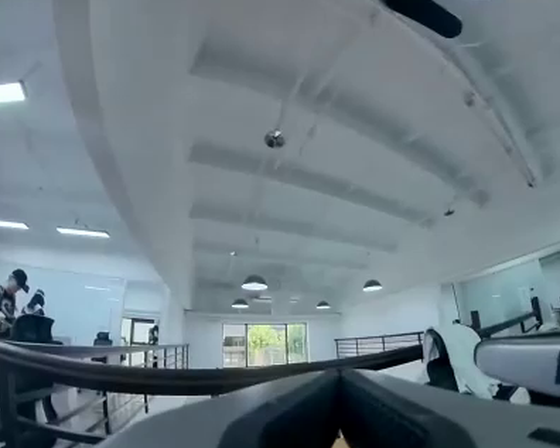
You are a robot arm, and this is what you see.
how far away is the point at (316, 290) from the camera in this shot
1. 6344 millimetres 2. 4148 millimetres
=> 1
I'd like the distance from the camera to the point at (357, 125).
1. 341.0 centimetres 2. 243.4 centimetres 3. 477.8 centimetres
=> 2
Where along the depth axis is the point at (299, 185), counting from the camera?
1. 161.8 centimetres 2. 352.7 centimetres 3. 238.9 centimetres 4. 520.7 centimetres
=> 2
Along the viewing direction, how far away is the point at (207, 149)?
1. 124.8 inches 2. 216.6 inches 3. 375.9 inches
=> 1
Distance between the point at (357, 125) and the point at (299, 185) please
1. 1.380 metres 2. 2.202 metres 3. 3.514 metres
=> 1
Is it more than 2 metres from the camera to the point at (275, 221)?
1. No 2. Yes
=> 2
